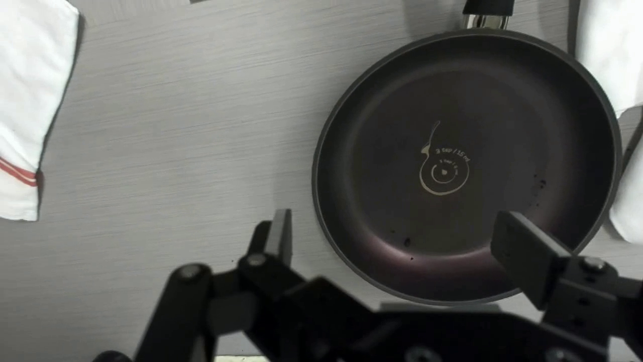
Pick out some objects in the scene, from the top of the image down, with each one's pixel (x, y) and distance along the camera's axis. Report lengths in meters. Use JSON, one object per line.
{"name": "white cloth towel", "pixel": [38, 37], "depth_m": 0.440}
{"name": "white cloth towel", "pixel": [610, 38], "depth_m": 0.363}
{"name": "black frying pan", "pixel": [415, 164], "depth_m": 0.450}

